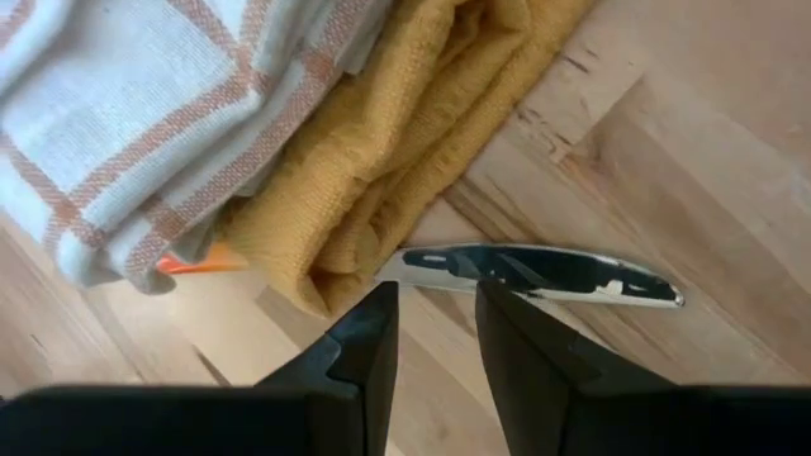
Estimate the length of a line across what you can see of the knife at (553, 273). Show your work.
True size: about 10.1 cm
Endpoints: (388, 262), (668, 282)
Size in the image = sqrt((668 - 388)^2 + (282 - 262)^2) = 281 px
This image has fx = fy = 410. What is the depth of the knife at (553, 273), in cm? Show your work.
Distance = focal length * true size / size in the image = 410 * 10.1 / 281 = 14.7 cm
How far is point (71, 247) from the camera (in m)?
0.114
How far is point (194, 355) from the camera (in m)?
0.212
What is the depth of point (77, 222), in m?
0.114
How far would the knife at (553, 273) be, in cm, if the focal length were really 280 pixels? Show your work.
Distance = focal length * true size / size in the image = 280 * 10.1 / 281 = 10.1 cm
